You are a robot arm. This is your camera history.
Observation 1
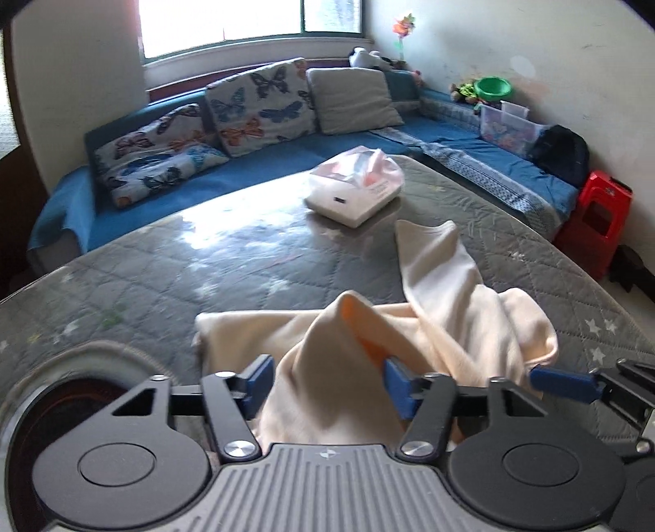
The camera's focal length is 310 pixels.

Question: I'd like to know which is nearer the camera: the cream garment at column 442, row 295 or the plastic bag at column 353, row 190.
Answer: cream garment

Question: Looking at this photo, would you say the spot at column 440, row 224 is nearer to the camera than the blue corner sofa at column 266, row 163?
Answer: yes

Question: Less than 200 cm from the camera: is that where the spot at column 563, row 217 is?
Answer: yes

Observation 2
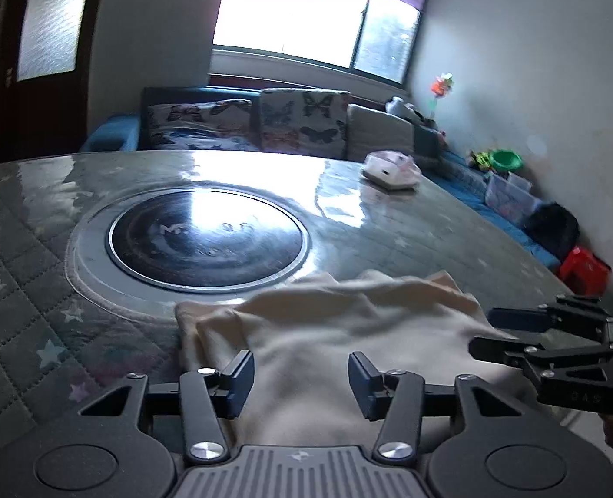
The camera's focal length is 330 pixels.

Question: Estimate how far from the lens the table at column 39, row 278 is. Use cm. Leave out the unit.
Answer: 22.7

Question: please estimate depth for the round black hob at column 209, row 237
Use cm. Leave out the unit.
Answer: 35.1

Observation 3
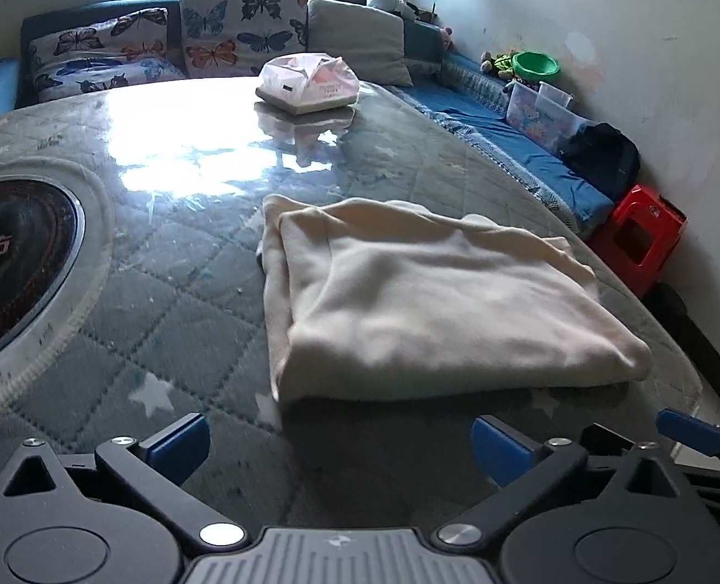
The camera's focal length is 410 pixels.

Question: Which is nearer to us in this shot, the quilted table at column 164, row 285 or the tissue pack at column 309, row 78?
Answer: quilted table

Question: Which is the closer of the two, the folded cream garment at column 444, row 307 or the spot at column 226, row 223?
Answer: folded cream garment at column 444, row 307

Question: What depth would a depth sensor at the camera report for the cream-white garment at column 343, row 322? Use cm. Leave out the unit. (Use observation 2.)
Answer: 24.3

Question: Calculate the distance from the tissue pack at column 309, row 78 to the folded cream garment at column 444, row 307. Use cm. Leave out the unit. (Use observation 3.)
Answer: 36.8

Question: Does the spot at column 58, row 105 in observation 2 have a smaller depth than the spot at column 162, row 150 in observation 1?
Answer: no

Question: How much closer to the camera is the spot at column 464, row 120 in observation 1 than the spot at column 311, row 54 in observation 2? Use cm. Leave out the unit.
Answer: 93.2

